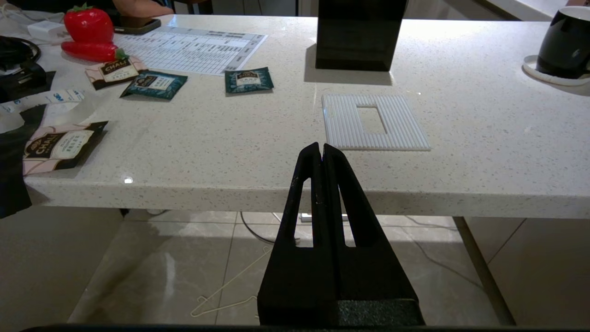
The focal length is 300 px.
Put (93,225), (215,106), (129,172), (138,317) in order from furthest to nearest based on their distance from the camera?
(93,225)
(138,317)
(215,106)
(129,172)

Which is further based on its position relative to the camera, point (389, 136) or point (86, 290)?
point (86, 290)

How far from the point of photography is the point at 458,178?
33.5 centimetres

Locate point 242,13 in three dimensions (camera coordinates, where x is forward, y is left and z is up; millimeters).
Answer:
(1851, 323, 976)

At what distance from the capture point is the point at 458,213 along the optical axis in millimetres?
338

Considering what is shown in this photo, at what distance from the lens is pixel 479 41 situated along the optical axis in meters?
0.655

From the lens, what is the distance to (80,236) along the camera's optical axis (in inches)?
42.95

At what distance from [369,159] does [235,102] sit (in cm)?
21.8

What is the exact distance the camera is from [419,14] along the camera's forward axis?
5.473 feet

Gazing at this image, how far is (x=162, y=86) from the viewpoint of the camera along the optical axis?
1.514ft

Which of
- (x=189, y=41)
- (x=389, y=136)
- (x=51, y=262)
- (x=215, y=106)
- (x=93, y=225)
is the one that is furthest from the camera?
(x=93, y=225)

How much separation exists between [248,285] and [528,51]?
3.531ft

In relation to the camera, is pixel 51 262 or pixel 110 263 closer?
pixel 51 262

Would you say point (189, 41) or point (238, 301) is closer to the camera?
point (189, 41)

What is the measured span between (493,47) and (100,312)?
1.417 meters

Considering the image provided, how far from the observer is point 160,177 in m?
0.330

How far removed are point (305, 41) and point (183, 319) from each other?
0.981 metres

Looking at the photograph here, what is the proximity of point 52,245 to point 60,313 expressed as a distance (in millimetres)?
244

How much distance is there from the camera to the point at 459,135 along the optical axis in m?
0.395

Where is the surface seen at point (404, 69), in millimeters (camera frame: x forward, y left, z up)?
(543, -197, 185)

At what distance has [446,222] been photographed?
4.411 ft

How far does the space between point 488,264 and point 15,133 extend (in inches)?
52.59

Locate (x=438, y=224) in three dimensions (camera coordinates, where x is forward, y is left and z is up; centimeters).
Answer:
(133.2, -63.3, -23.2)
